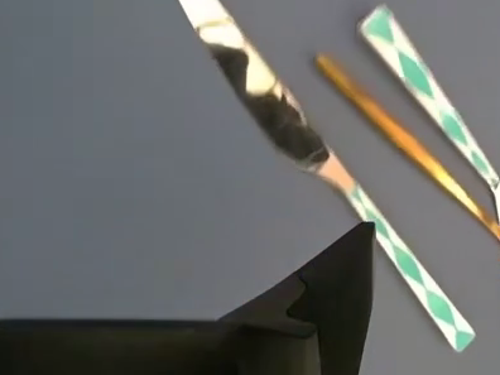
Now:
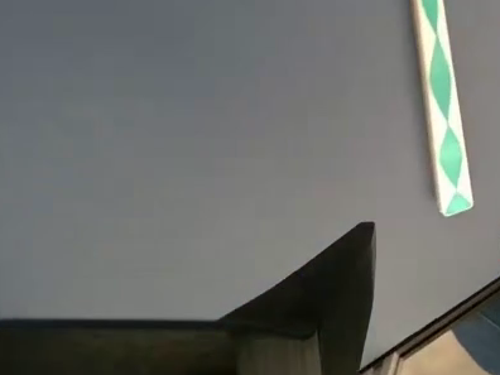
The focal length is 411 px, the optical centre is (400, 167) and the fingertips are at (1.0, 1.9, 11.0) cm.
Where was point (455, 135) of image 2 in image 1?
[433, 292]
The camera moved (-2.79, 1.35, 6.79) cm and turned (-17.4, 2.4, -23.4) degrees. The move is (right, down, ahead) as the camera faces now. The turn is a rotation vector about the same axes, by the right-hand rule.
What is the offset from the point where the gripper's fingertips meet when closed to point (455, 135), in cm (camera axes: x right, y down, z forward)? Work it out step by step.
In image 1: (433, 292)
Lens distortion: small
Without the rotation = (433, 292) rotated by (17.4, -2.4, 23.4) degrees = (390, 166)
Parallax in x = 390 - 455 = -65 px
Pixels from centre = 390 - 400 = -10 px
Depth = (focal length * move right - pixels from centre * move ahead) / parallax = (411 * (-2.79) - (-10) * 6.79) / (-65) = (-1146.69 - (-67.9)) / (-65) = -1078.79 / (-65) = 16.6 cm
Right of the camera = (x - centre x) * depth / focal length = (455 - 400) * 16.6 / 411 = 2.2 cm
Down from the camera = (y - centre y) * depth / focal length = (135 - 167) * 16.6 / 411 = -1.3 cm
From the fingertips = (right, down, depth) - fingertips = (2.2, -1.3, 16.6) - (1.0, 1.9, 11.0) = (1.2, -3.2, 5.6) cm
Would the fingertips close on that exact spot? no
